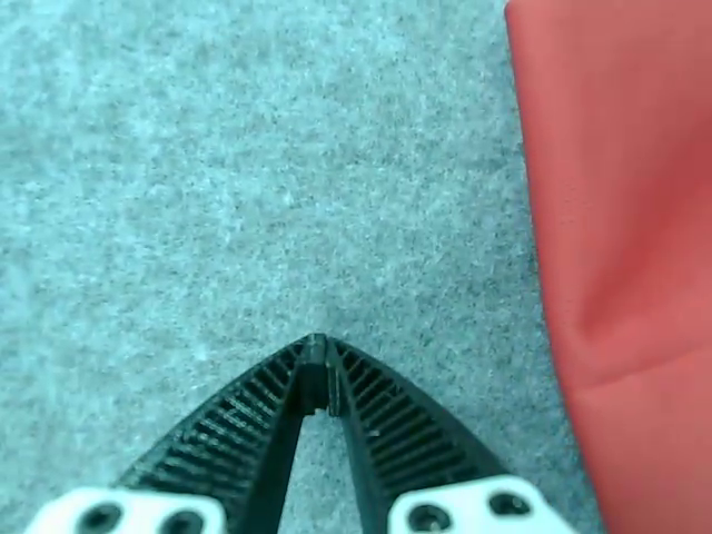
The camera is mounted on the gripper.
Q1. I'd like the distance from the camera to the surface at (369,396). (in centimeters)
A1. 10.5 cm

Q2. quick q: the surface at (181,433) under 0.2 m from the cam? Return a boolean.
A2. True

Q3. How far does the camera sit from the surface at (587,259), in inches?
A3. 4.8 in

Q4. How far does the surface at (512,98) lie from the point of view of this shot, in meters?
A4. 0.149 m

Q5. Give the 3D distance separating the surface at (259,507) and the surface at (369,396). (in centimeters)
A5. 3.1 cm

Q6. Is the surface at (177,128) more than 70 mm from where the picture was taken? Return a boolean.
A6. True

